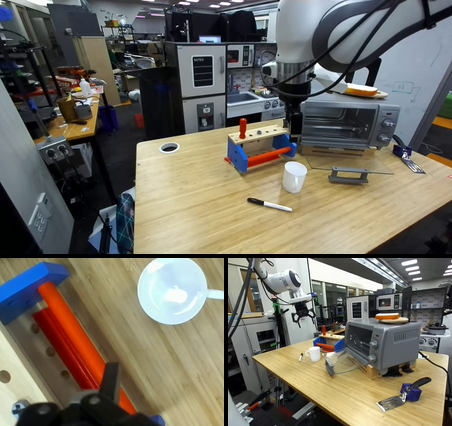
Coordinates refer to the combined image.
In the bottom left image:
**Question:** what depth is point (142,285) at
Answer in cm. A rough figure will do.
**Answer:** Estimated at 30 cm.

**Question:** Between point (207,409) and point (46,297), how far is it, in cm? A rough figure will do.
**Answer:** Approximately 26 cm.

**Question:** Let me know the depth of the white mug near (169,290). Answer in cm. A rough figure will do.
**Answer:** The depth is 30 cm.

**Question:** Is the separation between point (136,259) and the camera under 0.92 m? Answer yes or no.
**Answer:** yes

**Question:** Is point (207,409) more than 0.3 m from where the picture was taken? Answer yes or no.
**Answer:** yes

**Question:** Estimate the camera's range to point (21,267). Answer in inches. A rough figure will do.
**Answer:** Around 16 in.

